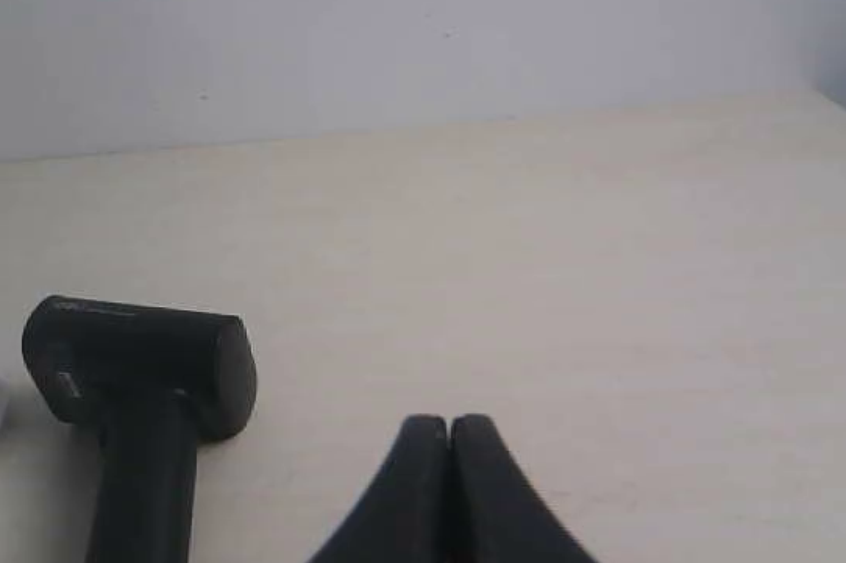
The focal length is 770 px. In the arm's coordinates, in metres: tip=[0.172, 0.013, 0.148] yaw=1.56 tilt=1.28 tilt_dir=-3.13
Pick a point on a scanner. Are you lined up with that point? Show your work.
Scanner: at (142, 431)
Where the gripper would land, going straight down: below the image
Gap right in the image ≈ -0.136 m
Gap up in the image ≈ 0.141 m
Image right, in the arm's axes = (cos(yaw), sin(yaw)) = (cos(1.56), sin(1.56)) = (0.011, 1.000)
Image up, in the arm's axes = (-sin(yaw), cos(yaw)) = (-1.000, 0.011)
Move = gap right · image right + gap up · image up = -0.136 · (0.011, 1.000) + 0.141 · (-1.000, 0.011) = (-0.142, -0.134) m
Target = tip + move = (0.172, 0.013) + (-0.142, -0.134) = (0.030, -0.121) m
Length of the move = √((-0.142)² + (-0.134)²) = 0.195 m
Lined up (within 0.02 m)? 0.195 ≥ 0.02, so no
